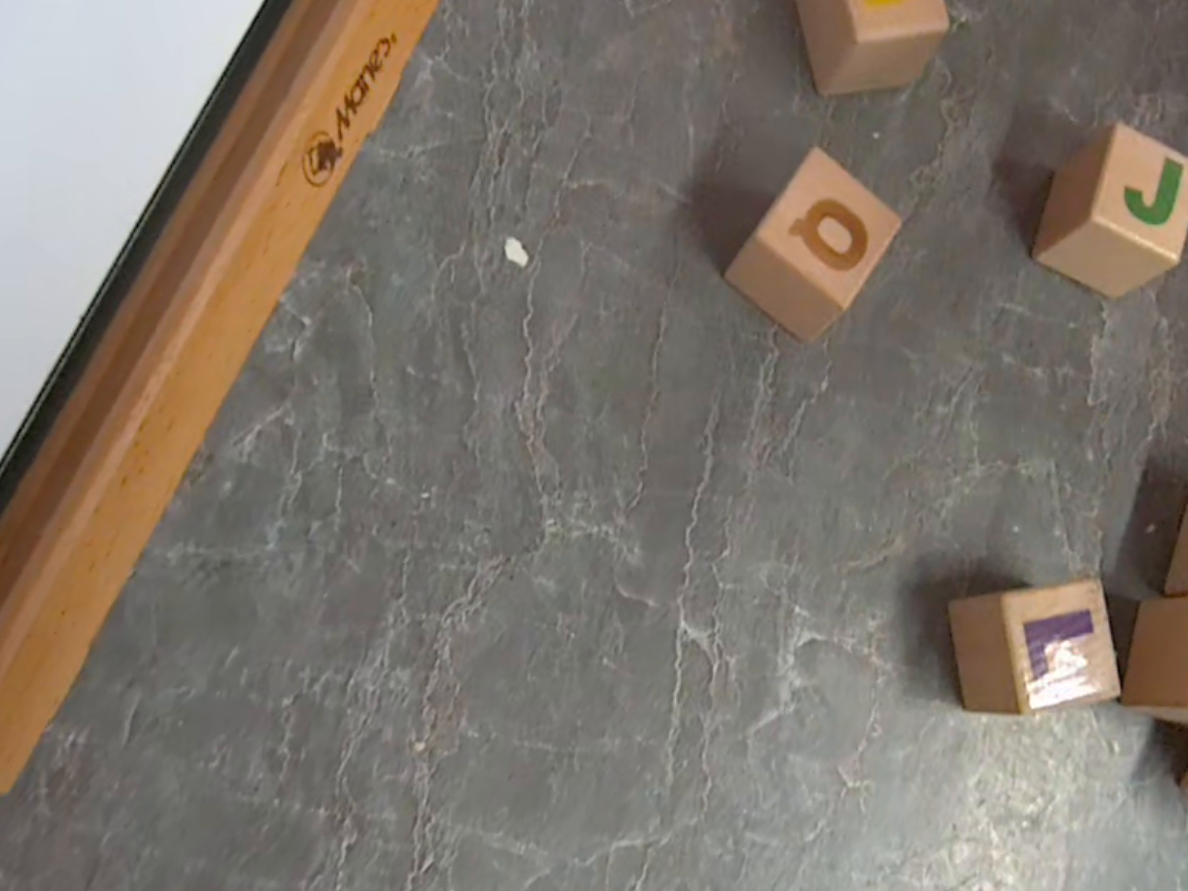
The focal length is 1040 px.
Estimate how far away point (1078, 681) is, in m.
0.267
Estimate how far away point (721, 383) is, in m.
0.287
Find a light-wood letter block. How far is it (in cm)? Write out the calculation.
Pixel: (815, 248)
Endpoints: (767, 214), (862, 282)
Apparent size = √((862 − 767)² + (282 − 214)²) = 117 px
Physical size ≈ 2.9 cm
Depth = focal length × physical size ÷ apparent size = 1040 × 2.9 ÷ 117 = 25.8 cm
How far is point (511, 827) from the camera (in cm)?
26.4
